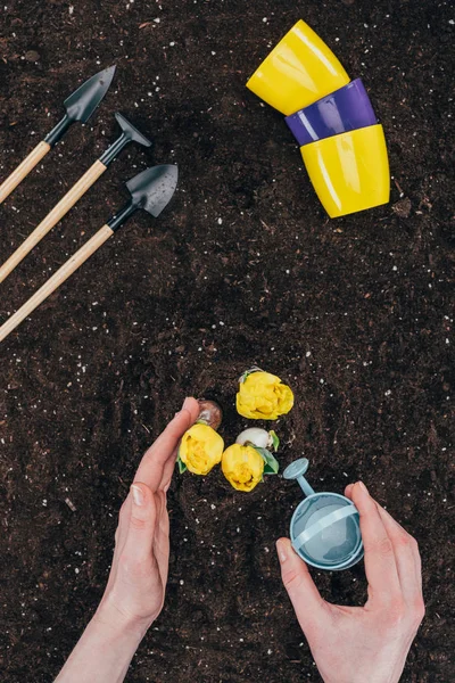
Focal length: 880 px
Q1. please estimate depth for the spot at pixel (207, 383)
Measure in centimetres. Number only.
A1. 78.2

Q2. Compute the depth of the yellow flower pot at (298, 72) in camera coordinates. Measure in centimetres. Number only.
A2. 73.1

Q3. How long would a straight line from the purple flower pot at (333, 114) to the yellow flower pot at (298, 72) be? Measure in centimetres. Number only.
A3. 4.5

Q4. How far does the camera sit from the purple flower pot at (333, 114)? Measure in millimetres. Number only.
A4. 733

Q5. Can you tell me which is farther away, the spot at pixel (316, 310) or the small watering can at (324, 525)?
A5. spot at pixel (316, 310)

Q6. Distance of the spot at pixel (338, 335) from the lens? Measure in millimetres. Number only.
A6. 783

